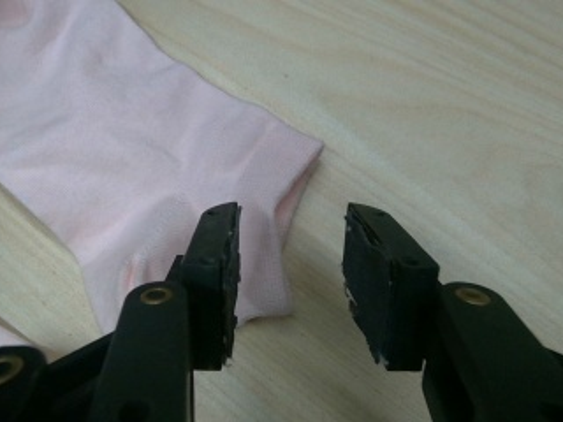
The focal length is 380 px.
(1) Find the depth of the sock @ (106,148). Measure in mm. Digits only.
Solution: 143
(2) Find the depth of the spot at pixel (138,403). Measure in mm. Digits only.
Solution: 47
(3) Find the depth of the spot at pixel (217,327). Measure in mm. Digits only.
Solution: 75
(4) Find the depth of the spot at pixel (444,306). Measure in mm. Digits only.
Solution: 68
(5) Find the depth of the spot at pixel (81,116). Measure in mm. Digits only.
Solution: 146
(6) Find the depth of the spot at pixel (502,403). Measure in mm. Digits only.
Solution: 49
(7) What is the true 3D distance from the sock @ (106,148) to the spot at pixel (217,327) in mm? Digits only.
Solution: 99
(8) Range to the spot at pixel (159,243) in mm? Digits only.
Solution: 131
